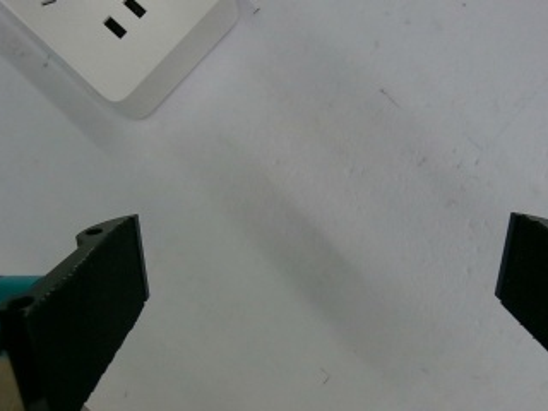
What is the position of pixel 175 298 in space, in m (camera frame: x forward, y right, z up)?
(0.204, -0.054, -0.051)

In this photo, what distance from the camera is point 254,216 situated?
0.205 metres

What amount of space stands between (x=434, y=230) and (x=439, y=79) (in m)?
0.084

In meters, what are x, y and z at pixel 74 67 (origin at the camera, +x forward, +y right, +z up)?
(0.182, -0.097, 0.067)

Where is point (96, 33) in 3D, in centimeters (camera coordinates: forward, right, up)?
(18.3, -8.7, 8.4)

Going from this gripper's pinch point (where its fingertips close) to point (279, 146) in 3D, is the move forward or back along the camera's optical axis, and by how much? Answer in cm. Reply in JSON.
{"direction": "forward", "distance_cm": 9.4}

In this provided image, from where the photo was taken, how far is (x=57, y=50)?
0.183m

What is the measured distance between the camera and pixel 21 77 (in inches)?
8.36

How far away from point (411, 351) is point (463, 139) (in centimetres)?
12.0

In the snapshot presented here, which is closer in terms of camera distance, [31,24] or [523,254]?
[523,254]

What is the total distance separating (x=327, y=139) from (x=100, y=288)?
0.503ft

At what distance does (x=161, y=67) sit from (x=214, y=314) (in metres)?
0.131

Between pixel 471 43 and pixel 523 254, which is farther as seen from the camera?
pixel 471 43

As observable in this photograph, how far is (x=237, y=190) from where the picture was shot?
0.206m

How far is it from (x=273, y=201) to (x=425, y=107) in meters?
0.100

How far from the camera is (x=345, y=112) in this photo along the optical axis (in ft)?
0.677

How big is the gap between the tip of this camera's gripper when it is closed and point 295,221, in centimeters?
9.2

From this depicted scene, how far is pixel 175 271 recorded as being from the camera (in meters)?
0.204

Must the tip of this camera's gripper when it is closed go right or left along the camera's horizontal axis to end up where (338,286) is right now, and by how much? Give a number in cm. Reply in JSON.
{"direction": "right", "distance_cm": 2.4}

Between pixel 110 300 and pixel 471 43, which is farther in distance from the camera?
pixel 471 43

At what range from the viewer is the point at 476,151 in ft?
0.666

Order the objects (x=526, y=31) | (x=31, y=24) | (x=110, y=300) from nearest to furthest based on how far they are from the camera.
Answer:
(x=110, y=300)
(x=31, y=24)
(x=526, y=31)

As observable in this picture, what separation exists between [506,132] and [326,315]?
0.466ft

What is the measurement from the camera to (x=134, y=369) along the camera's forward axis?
0.665 ft

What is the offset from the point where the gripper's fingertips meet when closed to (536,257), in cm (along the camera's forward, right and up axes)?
(-2.9, 4.9, -0.6)

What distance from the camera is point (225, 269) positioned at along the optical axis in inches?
8.02

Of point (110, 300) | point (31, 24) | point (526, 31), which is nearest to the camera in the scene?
point (110, 300)
